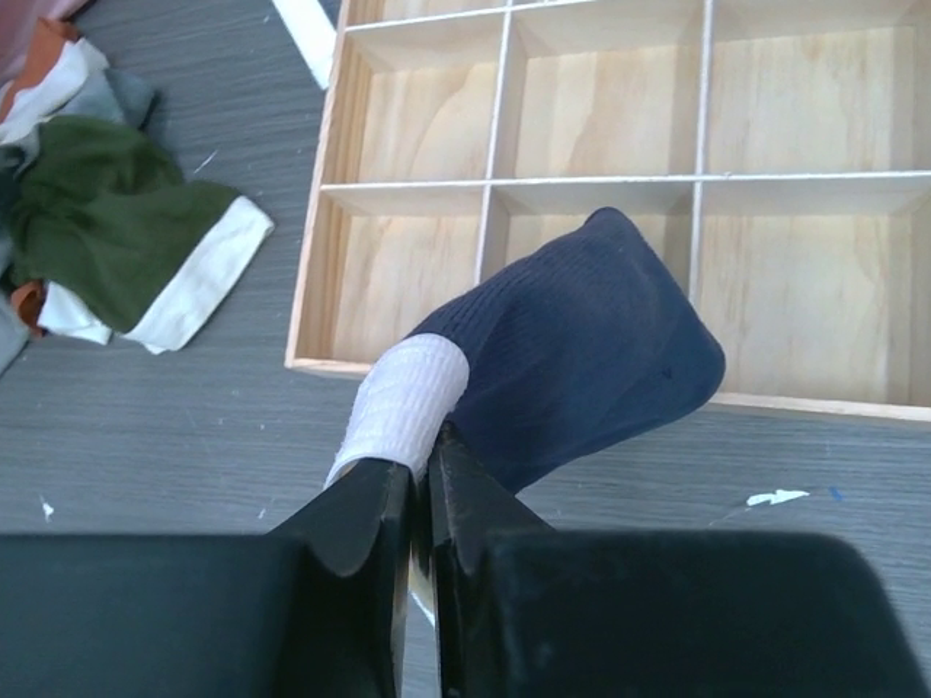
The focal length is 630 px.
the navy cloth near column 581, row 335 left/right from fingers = Right: 4.4 centimetres
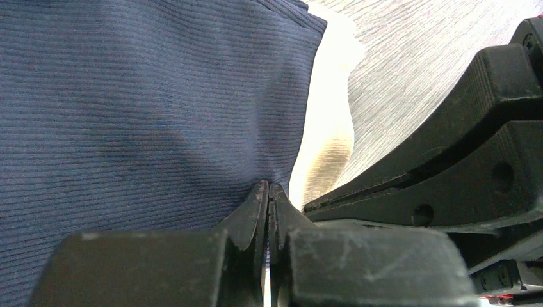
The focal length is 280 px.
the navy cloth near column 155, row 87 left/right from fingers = Left: 4.2 centimetres
